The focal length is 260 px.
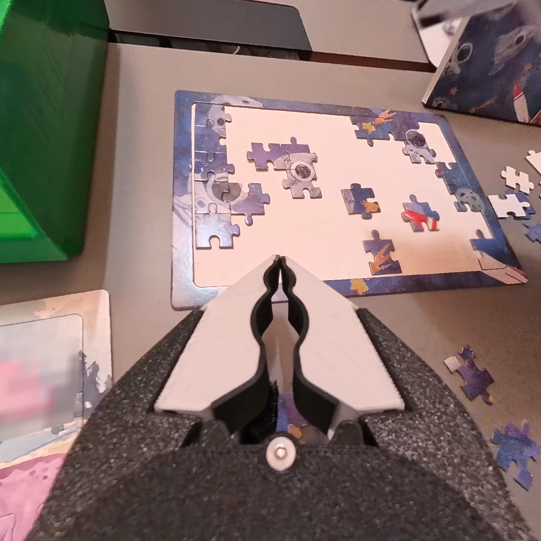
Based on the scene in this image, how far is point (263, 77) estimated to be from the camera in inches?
11.49

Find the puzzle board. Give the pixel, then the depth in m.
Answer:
(182, 181), 0.220 m

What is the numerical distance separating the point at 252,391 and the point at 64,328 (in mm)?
152

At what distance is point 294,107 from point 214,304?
25.8 centimetres

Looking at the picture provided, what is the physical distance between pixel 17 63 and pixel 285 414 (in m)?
0.21

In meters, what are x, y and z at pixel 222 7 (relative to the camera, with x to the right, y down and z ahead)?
(-0.057, -0.312, 0.336)

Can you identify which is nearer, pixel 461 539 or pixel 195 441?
pixel 461 539

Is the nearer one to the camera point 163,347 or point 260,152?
point 163,347

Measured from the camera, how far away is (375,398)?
0.06 metres

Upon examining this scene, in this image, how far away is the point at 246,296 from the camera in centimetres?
10.1

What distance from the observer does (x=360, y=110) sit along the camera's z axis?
0.956 feet

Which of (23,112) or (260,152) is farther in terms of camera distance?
(260,152)

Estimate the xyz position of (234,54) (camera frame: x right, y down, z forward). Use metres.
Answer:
(-0.039, -0.243, 0.313)

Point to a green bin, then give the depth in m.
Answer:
(23, 124), 0.125 m

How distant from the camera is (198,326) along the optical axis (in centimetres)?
8.8

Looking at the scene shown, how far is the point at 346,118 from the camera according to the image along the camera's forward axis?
0.28m

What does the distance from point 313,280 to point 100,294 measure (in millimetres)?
142

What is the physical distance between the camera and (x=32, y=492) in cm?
12.8

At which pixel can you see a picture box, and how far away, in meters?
(529, 63), 0.281 meters

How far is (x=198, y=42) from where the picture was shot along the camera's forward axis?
30.6 cm
